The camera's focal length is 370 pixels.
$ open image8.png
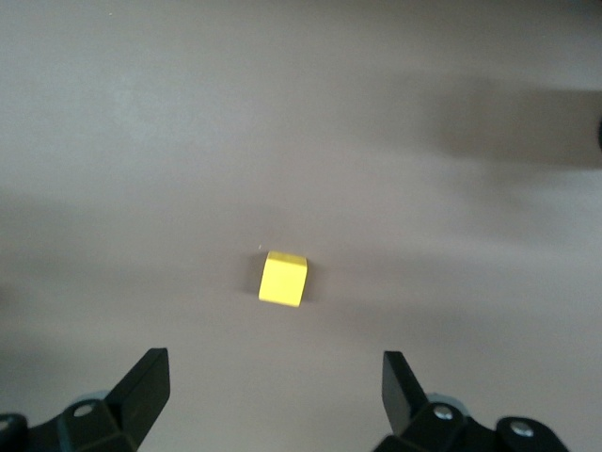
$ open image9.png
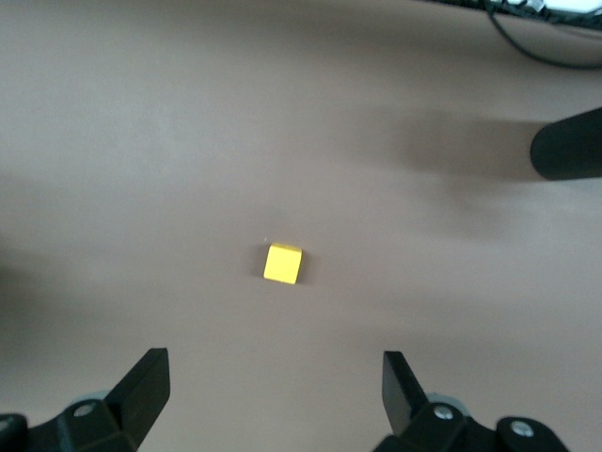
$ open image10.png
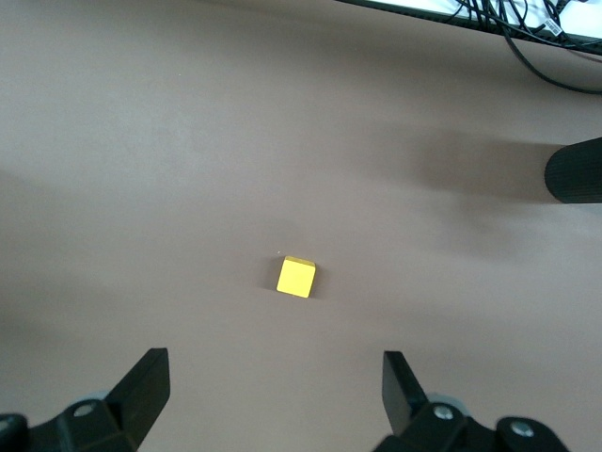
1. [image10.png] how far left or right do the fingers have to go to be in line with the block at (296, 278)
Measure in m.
0.004 metres to the right
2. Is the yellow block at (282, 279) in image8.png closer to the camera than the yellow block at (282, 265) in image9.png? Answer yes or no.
Yes
